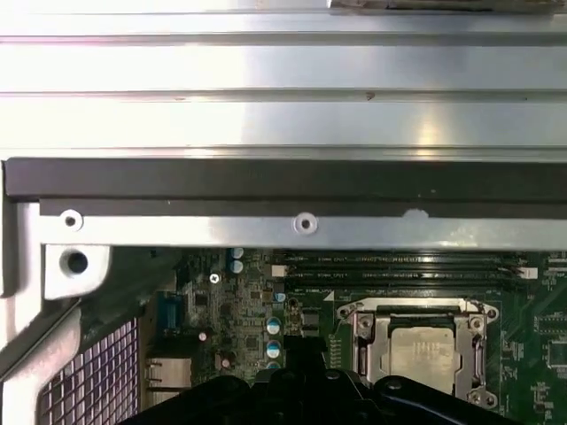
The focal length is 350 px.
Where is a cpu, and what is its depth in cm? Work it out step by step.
Location: (423, 351)
Edges: (389, 341), (458, 364)
Size in the image = √((458 − 389)² + (364 − 341)²) = 73 px
Real size ≈ 4.7 cm
Depth = focal length × real size / size in the image = 350 × 4.7 / 73 = 22.5 cm
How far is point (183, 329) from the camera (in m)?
0.23
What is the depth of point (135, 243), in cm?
7.6
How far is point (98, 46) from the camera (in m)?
0.25
